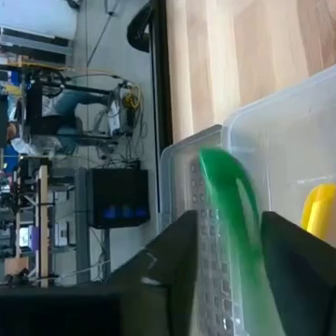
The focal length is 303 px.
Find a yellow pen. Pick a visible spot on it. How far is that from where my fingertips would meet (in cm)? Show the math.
Where the fingertips would meet: pixel (230, 223), depth ≈ 11.0 cm
Yellow pen: pixel (316, 210), depth ≈ 18.8 cm
Forward = object depth − fingertip depth = 18.8 − 11.0 = 7.8 cm
Right of the fingertips ≈ 6.1 cm
Down from the fingertips ≈ 0.6 cm
Distance = √(forward² + right² + down²) = √(7.8² + 6.1² + 0.6²) = 9.9 cm
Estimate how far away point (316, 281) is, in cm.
6.5
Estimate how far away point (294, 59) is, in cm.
22.1
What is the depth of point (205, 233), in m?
0.314
